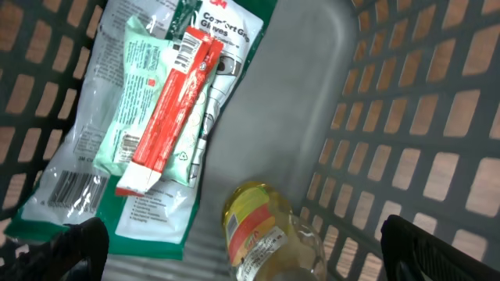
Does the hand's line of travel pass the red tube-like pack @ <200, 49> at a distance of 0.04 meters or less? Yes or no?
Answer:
No.
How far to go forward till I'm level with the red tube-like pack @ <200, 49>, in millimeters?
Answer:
The approach-axis offset between the TCP and the red tube-like pack @ <200, 49> is 152 millimeters.
